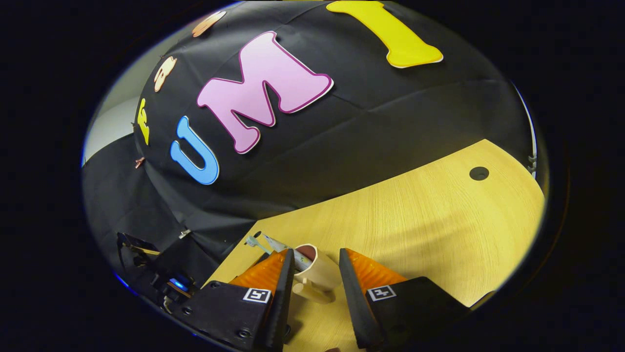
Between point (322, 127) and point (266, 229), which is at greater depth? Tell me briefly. I'd go with point (266, 229).
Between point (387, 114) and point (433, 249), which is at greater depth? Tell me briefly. I'd go with point (387, 114).
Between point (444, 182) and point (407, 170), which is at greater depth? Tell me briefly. I'd go with point (407, 170).
